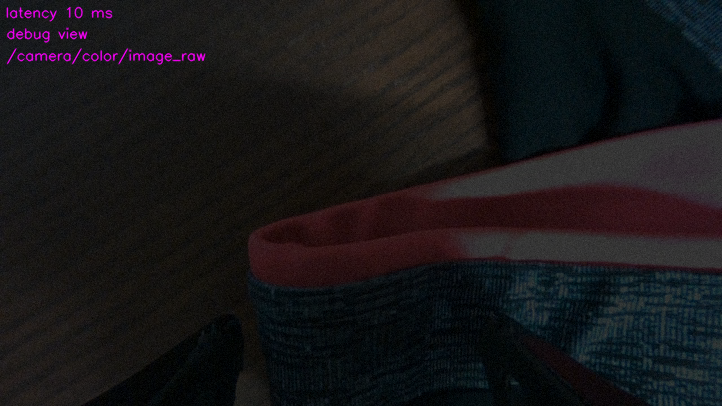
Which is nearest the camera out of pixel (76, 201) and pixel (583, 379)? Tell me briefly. Pixel (583, 379), I think.
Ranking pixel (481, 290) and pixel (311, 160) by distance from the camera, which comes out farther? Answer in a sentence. Pixel (311, 160) sits farther back.
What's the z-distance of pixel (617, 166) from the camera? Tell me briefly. Approximately 9.4 centimeters.
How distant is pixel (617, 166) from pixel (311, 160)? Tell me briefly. Just about 8.3 centimeters.
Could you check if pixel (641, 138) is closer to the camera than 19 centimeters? Yes
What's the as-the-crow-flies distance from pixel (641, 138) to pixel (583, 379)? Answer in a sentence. It's about 6.7 centimeters.
